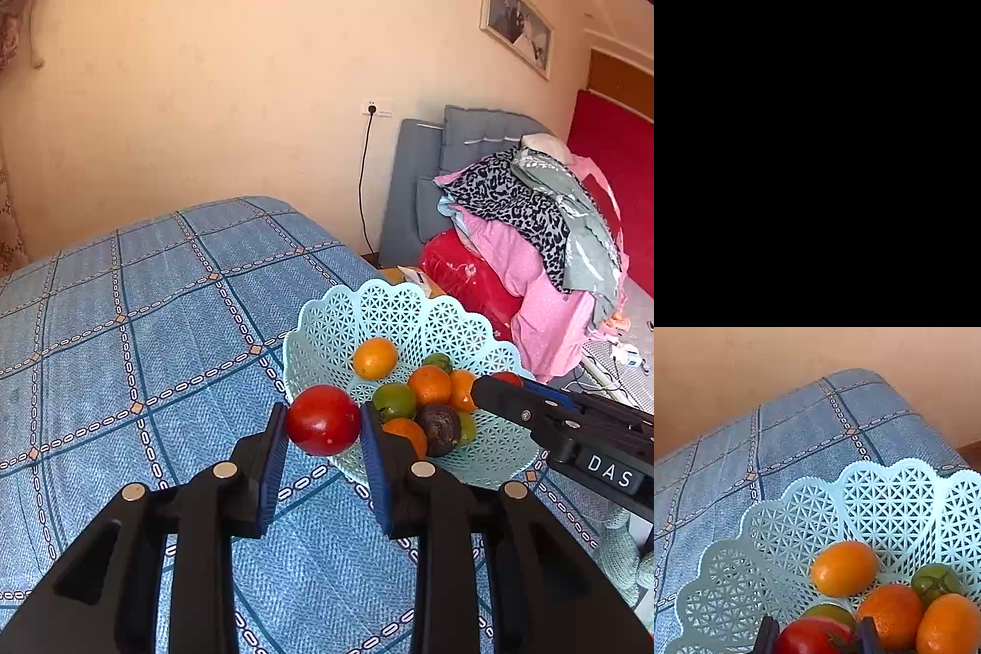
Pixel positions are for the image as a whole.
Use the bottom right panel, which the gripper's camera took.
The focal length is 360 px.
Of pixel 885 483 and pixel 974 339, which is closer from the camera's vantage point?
pixel 885 483

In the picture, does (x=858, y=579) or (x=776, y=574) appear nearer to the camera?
(x=858, y=579)

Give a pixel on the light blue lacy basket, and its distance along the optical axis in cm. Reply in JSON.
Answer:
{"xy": [936, 505], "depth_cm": 23.4}

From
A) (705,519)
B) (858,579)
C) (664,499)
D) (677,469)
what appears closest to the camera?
(858,579)

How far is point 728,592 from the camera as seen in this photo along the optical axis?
23.0 centimetres

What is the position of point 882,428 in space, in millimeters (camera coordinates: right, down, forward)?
(72, -71, 400)

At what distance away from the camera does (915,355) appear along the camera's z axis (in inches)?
47.22

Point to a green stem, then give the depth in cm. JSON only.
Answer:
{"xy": [846, 649], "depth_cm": 10.4}

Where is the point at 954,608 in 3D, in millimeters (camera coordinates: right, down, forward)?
(69, 58, 166)

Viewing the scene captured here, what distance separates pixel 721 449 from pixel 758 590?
0.36 m

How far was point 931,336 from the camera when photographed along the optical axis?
3.815 feet

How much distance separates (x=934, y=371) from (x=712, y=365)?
781 millimetres

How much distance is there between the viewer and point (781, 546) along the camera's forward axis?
25.9 cm

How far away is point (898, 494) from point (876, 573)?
0.192 ft

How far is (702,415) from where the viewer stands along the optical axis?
126.0 cm

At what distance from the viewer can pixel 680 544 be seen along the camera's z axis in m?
0.39

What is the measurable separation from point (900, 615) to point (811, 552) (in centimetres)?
9.9

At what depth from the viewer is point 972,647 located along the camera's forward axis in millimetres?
156

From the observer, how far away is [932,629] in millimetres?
163
